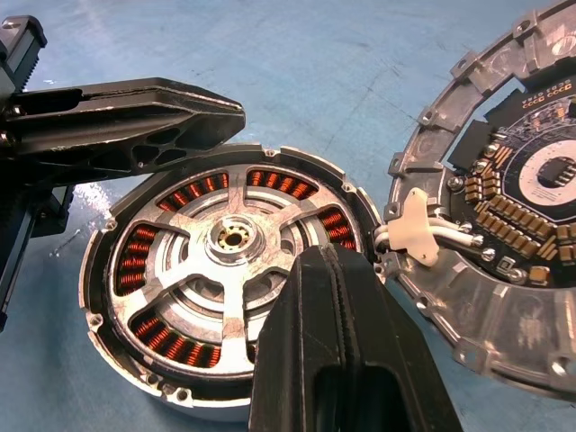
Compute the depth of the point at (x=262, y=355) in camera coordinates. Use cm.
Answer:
6.3 cm.
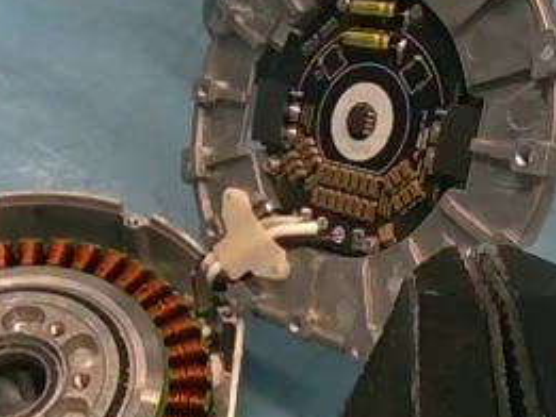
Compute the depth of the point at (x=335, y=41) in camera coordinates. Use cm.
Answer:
17.7 cm.
